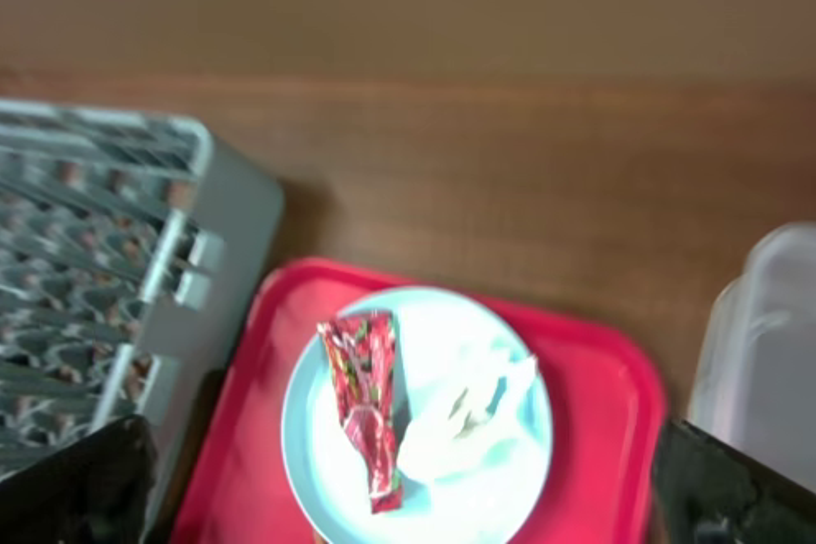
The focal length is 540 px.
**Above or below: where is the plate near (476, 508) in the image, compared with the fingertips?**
below

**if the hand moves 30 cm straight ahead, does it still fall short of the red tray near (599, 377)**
nope

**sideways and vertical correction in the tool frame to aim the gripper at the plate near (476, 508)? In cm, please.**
5 right and 22 down

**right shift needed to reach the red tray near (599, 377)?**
yep

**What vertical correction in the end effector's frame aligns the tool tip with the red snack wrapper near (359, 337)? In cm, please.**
15 down

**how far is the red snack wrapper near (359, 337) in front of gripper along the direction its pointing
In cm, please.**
25

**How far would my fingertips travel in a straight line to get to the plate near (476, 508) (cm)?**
29

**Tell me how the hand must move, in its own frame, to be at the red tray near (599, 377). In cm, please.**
13 right, 15 down and 21 forward

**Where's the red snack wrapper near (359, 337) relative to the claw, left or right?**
left

